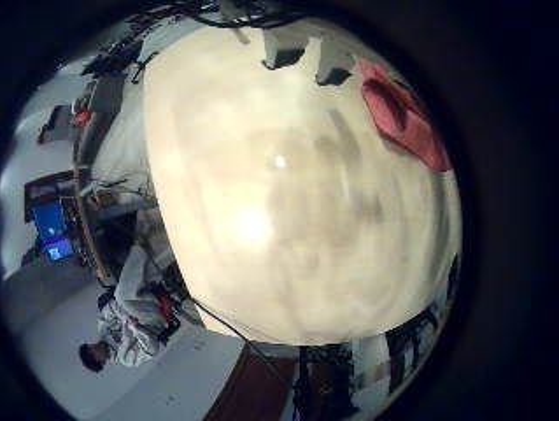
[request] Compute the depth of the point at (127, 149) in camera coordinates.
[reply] 87.6cm, roughly.
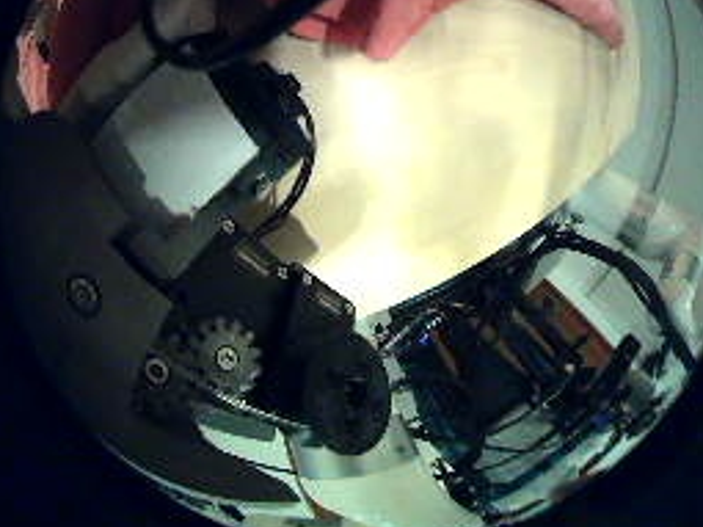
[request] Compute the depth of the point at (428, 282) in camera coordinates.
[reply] 16.6cm, roughly.
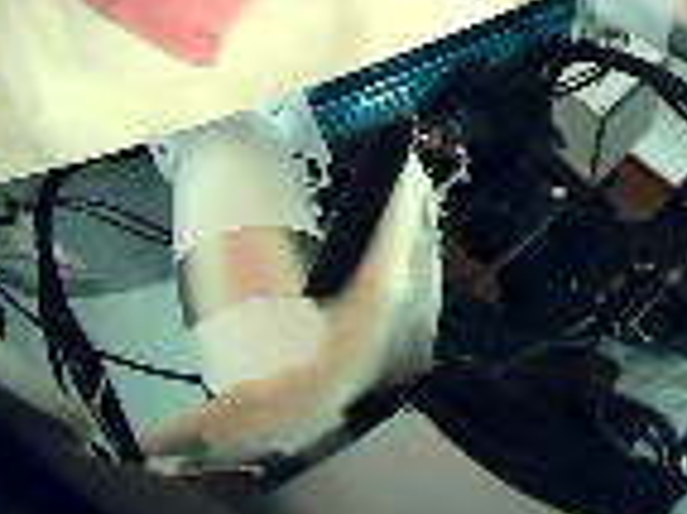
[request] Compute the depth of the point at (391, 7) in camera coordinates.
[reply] 19.8cm, roughly.
